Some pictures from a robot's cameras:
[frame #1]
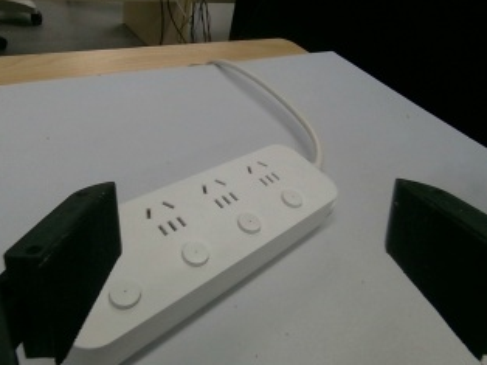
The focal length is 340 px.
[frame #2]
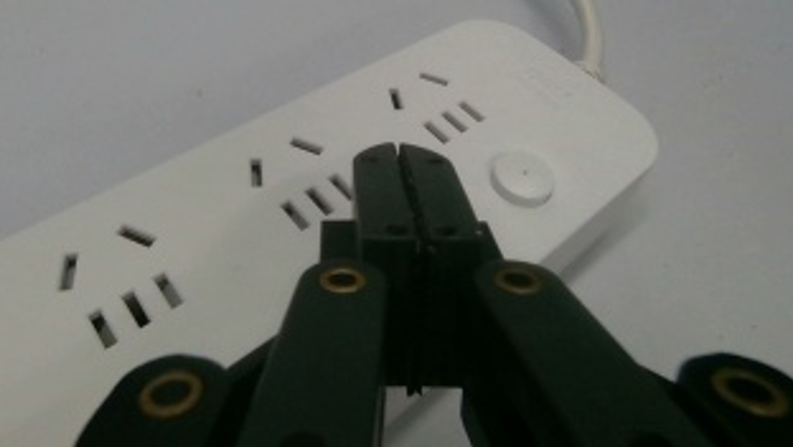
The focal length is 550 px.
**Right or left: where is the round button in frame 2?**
right

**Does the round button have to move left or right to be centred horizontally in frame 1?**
right

